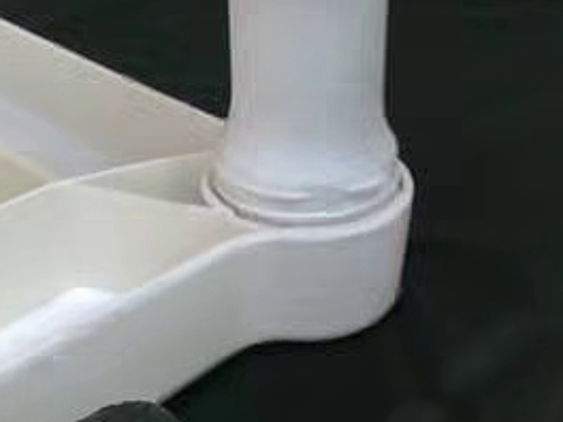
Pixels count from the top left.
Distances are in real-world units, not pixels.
(1) I want to know how far point (355, 197) is from point (312, 58). Reply in plain English.
Solution: The distance is about 34 mm.
(2) Please tell me the depth of point (39, 388) as seen from the camera. Reply in plain English.
Solution: It's 191 mm away.
(3) Depth order question: does point (355, 197) come after point (129, 145) going away from the camera? True or false?
Solution: False.
(4) Say the depth of point (297, 376). Reply in plain English.
Solution: Approximately 225 mm.
(5) Depth of point (370, 386) from the viewer? Reply in plain English.
Solution: Depth: 224 mm.
(6) Depth of point (284, 82) from the viewer? Reply in plain English.
Solution: The depth is 207 mm.
(7) What distance separates point (312, 58) from the camera? Reply in plain English.
Solution: Somewhere near 205 mm.
(8) Next, the distance between point (284, 82) and point (129, 145). Reply in plain English.
Solution: Roughly 87 mm in a straight line.
